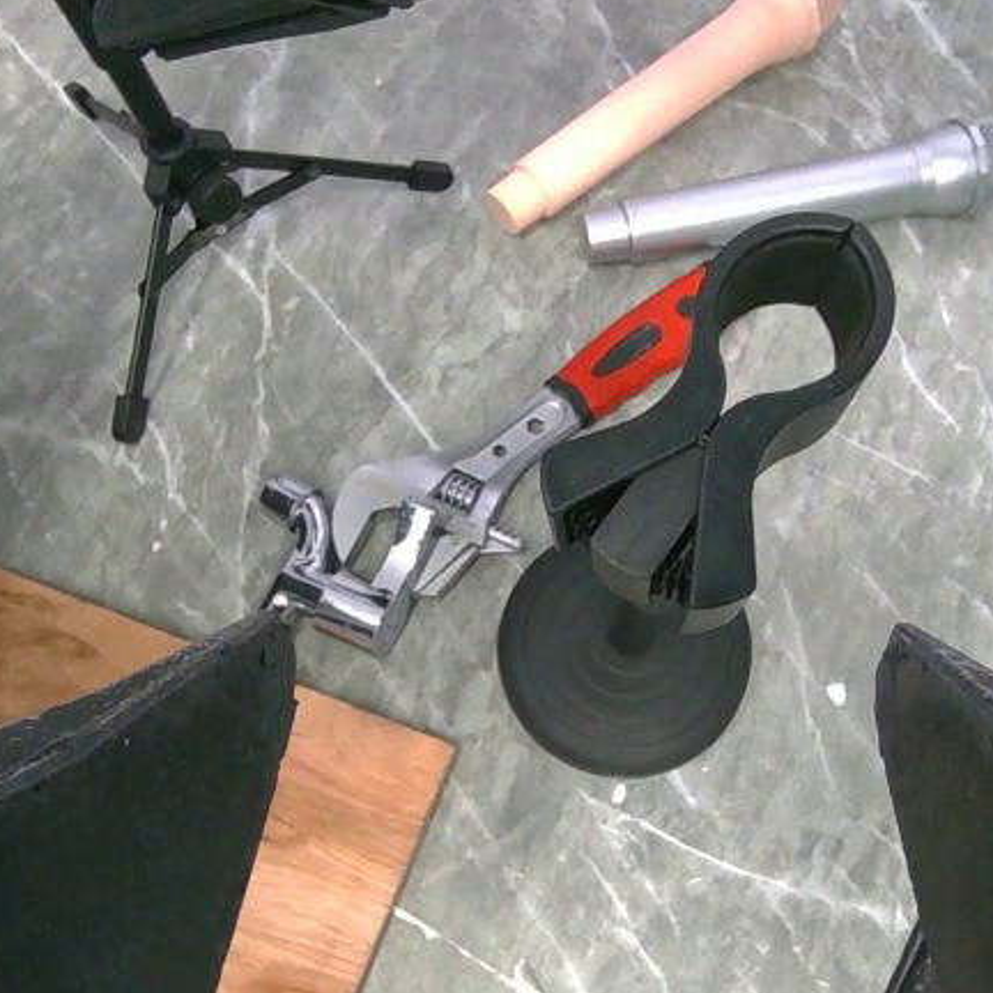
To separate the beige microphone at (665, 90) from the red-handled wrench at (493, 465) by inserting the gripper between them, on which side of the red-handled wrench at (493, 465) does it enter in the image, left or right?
Right.
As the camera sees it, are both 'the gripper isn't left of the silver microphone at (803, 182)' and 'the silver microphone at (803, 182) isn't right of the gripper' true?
No.
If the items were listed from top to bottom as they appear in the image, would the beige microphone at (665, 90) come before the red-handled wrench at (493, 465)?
Yes.
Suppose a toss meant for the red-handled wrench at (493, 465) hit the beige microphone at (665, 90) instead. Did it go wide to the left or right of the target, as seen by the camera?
Right.
